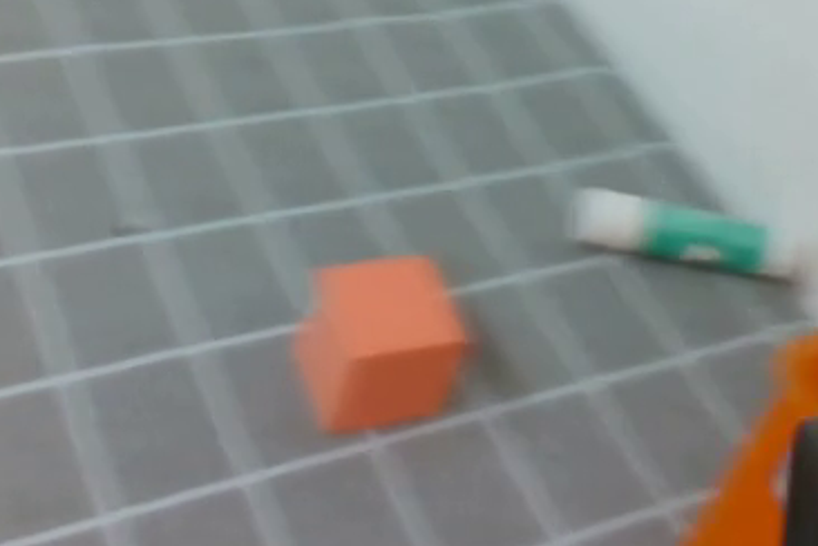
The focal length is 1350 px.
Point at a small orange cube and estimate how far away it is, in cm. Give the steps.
Pixel: (383, 343)
Edge pixels: (368, 263), (395, 424)
Size in the image = √((395 - 368)² + (424 - 263)²) = 163 px
True size ≈ 5.1 cm
Distance from the camera = focal length · true size / size in the image = 1350 · 5.1 / 163 = 42.2 cm
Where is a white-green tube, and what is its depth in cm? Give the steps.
Pixel: (611, 220)
Edge pixels: (572, 211), (799, 261)
Size in the image = √((799 - 572)² + (261 - 211)²) = 232 px
True size ≈ 8.9 cm
Distance from the camera = focal length · true size / size in the image = 1350 · 8.9 / 232 = 51.8 cm
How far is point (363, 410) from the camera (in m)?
0.411
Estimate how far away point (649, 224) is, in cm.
50.4
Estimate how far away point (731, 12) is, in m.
0.543
